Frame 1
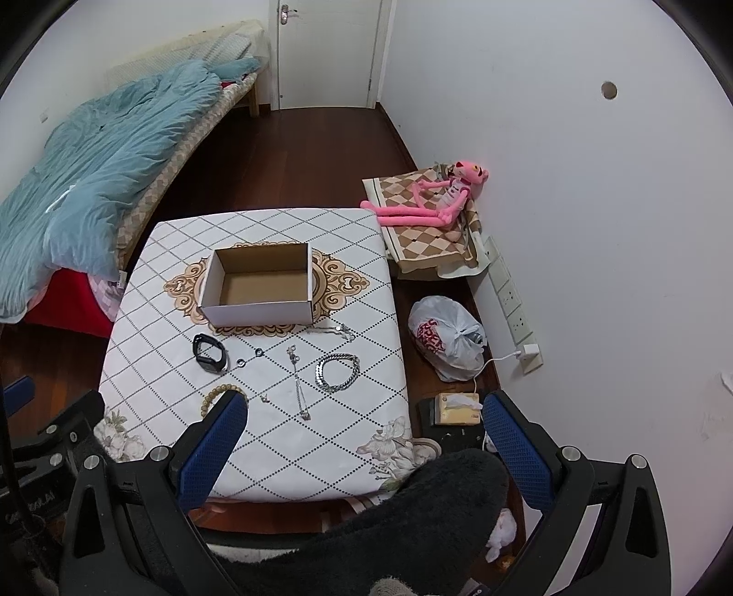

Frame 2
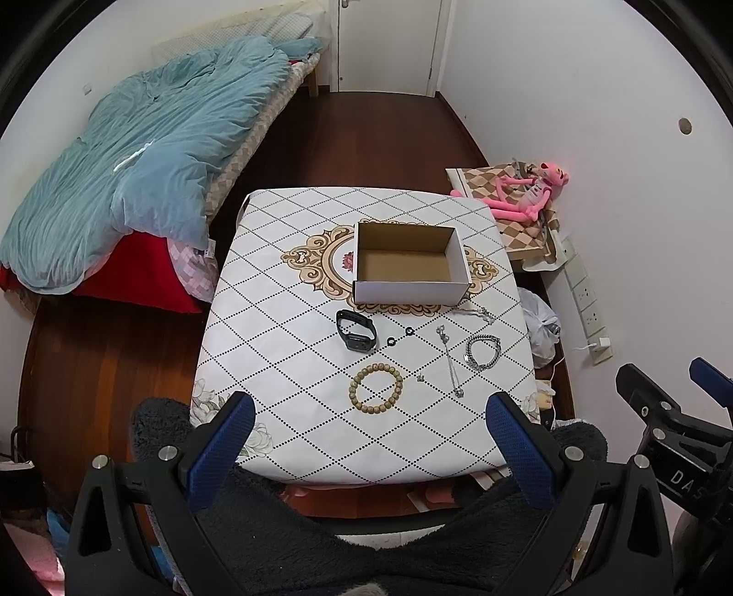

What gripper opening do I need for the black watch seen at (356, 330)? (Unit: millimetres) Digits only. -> 60
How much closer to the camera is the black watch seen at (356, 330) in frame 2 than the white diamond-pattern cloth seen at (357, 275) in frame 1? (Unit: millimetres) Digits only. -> 85
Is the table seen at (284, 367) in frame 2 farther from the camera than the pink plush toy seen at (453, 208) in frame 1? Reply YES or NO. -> NO
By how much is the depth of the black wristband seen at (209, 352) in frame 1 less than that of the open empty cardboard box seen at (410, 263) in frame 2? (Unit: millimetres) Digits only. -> 85
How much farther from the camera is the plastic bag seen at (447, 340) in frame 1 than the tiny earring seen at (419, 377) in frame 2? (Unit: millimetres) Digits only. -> 364
